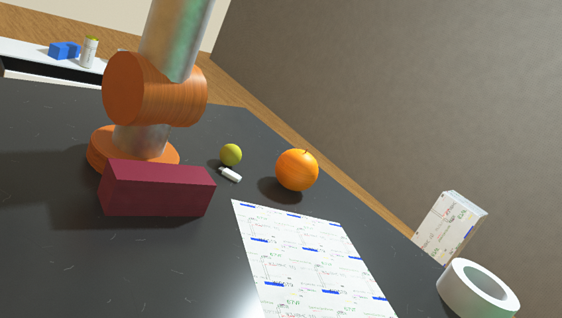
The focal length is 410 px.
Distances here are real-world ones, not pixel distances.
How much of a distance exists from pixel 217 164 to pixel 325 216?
21.5 centimetres

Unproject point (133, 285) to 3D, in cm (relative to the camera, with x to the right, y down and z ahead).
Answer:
(-15.0, 12.8, 42.2)

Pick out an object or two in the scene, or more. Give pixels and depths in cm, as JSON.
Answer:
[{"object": "plug", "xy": [230, 174], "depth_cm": 71.1}, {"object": "block", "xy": [154, 189], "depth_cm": 51.2}, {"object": "ball", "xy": [230, 154], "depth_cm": 73.3}]

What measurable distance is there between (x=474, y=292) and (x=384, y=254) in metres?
0.15

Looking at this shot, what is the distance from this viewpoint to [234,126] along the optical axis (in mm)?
955

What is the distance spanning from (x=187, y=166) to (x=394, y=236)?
1.430 feet

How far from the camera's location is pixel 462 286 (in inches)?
25.13

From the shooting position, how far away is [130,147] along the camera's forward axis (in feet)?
1.87

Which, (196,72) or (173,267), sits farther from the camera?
(196,72)

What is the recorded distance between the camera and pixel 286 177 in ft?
2.44

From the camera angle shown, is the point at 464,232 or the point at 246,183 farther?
the point at 464,232

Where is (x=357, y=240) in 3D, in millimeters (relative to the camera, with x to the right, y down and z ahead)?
(132, 141, 716)

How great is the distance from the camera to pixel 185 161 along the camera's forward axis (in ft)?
2.30

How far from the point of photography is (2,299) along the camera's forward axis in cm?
35.0

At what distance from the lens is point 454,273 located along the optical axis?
0.66 m

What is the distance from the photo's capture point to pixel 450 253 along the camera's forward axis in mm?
2422

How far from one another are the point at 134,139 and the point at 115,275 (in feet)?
0.67
